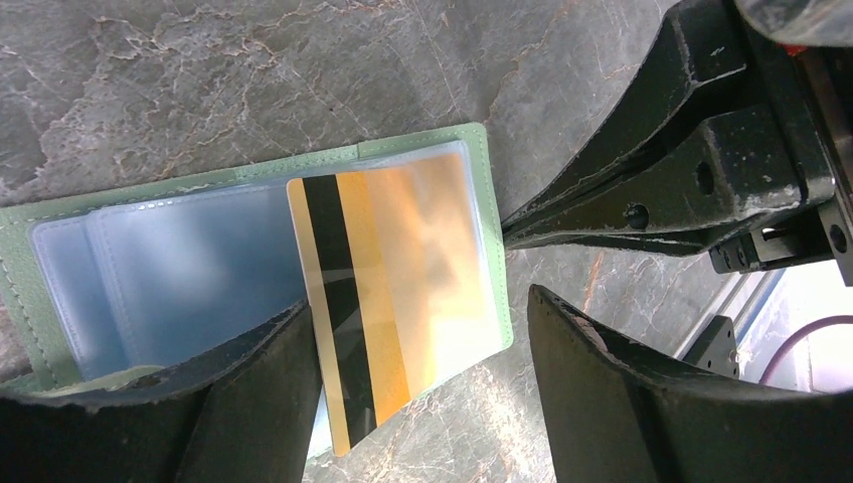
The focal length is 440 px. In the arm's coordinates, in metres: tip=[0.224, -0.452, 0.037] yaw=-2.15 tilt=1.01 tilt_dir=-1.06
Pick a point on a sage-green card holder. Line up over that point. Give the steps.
Sage-green card holder: at (48, 341)
Going straight down, the gripper lands at: (410, 293)
Error right in the picture ≈ -0.101 m
Error up in the picture ≈ -0.004 m
Picture right, in the arm's axes = (cos(yaw), sin(yaw)) = (cos(-2.15), sin(-2.15)) = (-0.547, -0.837)
Picture up, in the arm's axes = (-sin(yaw), cos(yaw)) = (0.837, -0.547)
Move = error right × picture right + error up × picture up = -0.101 × (-0.547, -0.837) + (-0.004) × (0.837, -0.547) = (0.052, 0.087) m
Goal = tip + move = (0.224, -0.452) + (0.052, 0.087) = (0.276, -0.365) m
Distance to move = √(0.052² + 0.087²) = 0.101 m
Lined up before moving (within 0.02 m)? 0.101 ≥ 0.02, so no
